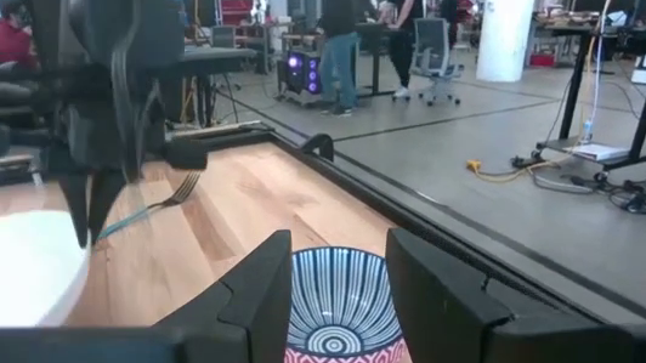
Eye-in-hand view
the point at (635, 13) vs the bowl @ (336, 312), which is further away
the point at (635, 13)
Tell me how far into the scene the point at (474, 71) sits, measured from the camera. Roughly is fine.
about 5.9 metres
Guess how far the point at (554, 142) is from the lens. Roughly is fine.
about 3.2 metres
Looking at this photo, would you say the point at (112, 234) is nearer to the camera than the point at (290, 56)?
yes
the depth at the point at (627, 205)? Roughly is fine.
about 2.5 metres
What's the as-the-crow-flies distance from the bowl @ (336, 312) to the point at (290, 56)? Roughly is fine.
about 4.9 metres
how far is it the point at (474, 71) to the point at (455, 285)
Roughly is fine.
about 6.5 metres
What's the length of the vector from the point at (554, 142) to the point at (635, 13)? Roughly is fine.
about 1.0 metres
